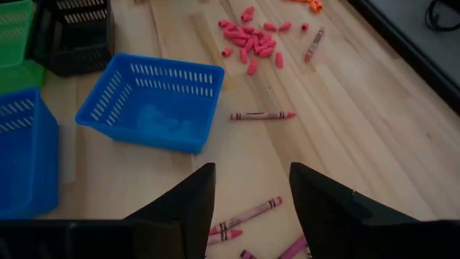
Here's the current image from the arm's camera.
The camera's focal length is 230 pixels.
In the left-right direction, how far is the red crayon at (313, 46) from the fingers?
right: 12.7 centimetres

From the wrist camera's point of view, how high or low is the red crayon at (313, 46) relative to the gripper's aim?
up: 5.1 centimetres

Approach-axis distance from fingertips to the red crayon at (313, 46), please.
32.9 centimetres

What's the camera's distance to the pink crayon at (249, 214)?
26.4 centimetres

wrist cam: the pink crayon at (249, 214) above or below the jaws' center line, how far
down: 12.6 centimetres

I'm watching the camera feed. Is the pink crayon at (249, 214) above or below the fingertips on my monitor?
below

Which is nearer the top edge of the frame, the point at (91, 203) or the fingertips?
the fingertips

